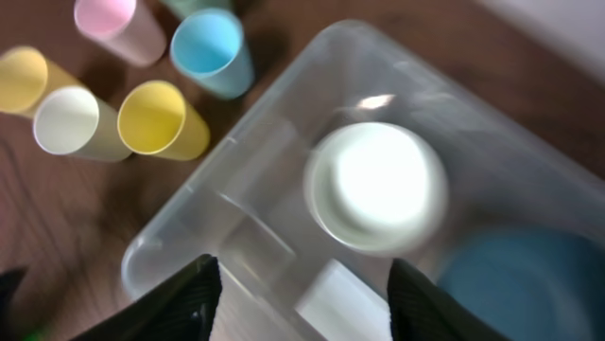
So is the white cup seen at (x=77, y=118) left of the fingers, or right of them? left
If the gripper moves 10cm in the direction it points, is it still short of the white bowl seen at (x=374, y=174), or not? yes
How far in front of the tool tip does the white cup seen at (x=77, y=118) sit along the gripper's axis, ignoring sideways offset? approximately 28cm
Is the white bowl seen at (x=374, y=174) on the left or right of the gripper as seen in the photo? right
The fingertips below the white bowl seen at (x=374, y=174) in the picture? yes
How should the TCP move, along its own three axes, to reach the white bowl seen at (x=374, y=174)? right by 8cm, then down by 7cm, then forward by 21cm
